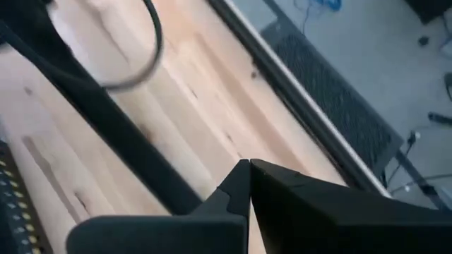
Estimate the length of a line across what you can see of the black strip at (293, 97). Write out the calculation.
Physical size ≈ 3.0 cm
Edges: (285, 104), (299, 93)
Apparent size = √((299 − 285)² + (104 − 93)²) = 18 px
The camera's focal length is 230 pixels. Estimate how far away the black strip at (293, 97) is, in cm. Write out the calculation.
Distance = focal length × physical size / apparent size = 230 × 3.0 / 18 = 38.3 cm
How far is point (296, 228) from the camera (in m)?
0.064
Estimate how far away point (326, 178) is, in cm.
37.8
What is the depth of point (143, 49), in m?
0.373
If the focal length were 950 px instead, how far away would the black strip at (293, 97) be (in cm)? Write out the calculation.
Distance = focal length × physical size / apparent size = 950 × 3.0 / 18 = 158.3 cm
